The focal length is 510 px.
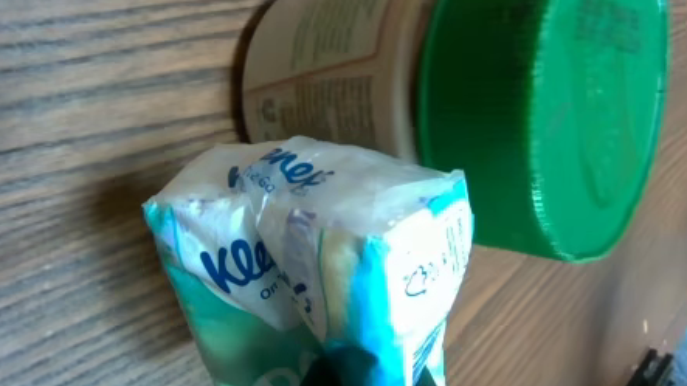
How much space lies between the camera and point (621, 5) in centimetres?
9.3

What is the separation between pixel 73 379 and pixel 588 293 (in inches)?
12.29

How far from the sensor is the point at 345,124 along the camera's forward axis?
0.338 ft

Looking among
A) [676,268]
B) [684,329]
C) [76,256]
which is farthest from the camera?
[684,329]

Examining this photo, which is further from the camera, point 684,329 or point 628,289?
point 684,329

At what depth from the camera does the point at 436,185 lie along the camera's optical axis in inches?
2.82

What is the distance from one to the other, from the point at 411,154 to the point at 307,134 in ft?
0.094

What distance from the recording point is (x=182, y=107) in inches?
4.98

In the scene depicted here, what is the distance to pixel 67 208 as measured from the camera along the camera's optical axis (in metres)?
0.112

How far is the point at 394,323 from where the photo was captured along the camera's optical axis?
0.218 ft

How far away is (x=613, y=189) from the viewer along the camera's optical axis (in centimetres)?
10.3

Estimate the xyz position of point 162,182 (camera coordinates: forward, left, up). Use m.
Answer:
(0.126, 0.044, 0.003)

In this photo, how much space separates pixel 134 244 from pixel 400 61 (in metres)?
0.077

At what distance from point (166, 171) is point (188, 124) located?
13 mm

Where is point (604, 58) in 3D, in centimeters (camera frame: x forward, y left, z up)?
(9.2, -4.8, 2.5)

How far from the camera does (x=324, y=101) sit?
0.106m

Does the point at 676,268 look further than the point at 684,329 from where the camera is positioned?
No

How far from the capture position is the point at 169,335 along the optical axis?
132mm

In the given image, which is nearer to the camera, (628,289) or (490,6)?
(490,6)

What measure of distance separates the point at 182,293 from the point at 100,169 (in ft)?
0.142

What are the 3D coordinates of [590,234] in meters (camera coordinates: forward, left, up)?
(0.096, -0.048, -0.008)

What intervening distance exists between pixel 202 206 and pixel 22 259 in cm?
5.3

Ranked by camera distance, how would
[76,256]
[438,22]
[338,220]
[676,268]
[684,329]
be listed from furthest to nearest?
[684,329] > [676,268] > [76,256] > [438,22] > [338,220]
